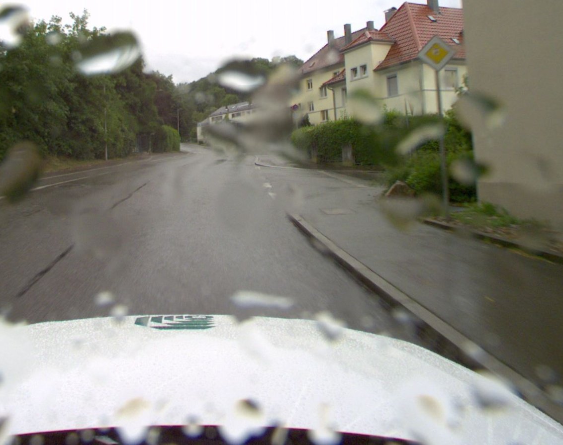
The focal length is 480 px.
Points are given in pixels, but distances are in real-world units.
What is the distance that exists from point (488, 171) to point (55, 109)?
18.5 m

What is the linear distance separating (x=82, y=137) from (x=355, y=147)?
15.5 meters

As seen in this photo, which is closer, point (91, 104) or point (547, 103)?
point (547, 103)

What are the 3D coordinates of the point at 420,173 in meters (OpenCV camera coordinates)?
(2.48, -0.99, 10.00)

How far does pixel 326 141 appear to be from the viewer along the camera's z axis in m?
25.1

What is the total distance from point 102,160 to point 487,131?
85.1 feet

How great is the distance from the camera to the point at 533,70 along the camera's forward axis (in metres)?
7.23

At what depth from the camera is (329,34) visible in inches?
2374

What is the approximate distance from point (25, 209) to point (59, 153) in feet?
56.3

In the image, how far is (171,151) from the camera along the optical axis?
76.6m

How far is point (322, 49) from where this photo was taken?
207ft

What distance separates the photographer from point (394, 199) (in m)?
10.6

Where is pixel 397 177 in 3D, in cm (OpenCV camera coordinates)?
(245, -108, 1185)

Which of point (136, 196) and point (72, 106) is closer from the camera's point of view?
point (136, 196)

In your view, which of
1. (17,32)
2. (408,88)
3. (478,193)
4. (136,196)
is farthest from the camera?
(408,88)

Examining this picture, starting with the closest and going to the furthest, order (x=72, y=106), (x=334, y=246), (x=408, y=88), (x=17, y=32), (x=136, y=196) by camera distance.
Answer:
(x=334, y=246) → (x=136, y=196) → (x=17, y=32) → (x=72, y=106) → (x=408, y=88)

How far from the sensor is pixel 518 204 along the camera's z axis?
791 cm

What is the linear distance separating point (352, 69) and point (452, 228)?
96.1 ft

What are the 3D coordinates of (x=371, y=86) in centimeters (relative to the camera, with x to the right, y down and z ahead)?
(575, -919, 3395)

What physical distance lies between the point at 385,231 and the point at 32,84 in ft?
56.8

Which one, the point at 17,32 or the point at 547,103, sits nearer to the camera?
the point at 547,103

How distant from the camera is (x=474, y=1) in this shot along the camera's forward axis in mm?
8053

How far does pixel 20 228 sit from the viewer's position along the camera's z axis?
739 cm
